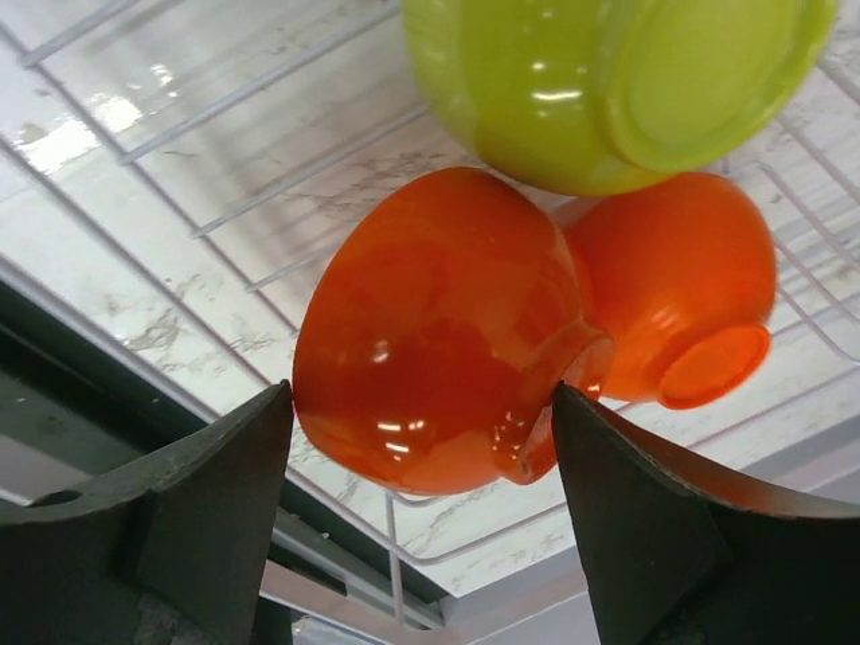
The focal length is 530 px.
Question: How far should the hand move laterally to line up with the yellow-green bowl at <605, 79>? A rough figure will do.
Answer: About 38 millimetres to the right, I think.

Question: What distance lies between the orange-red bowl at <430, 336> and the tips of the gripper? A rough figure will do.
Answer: 29 millimetres.

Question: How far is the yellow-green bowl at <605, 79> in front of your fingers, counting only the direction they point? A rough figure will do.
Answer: The yellow-green bowl at <605, 79>: 26 millimetres.

